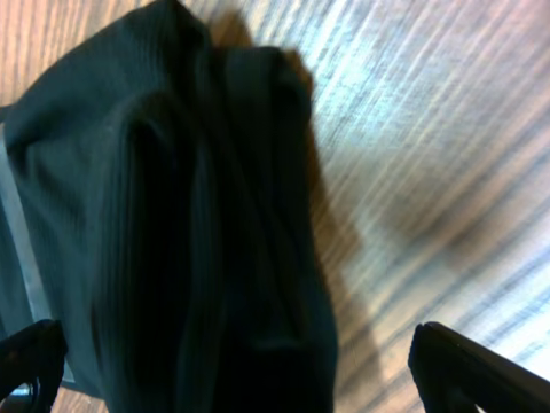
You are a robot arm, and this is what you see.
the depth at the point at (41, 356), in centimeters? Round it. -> Around 8 cm.
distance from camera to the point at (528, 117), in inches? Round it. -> Somewhere near 4 in.
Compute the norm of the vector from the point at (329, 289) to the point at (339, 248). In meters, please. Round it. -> Approximately 0.02 m.
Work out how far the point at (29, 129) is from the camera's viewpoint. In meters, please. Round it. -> About 0.14 m.
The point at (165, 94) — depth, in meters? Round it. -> Its depth is about 0.11 m.
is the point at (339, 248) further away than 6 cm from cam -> yep
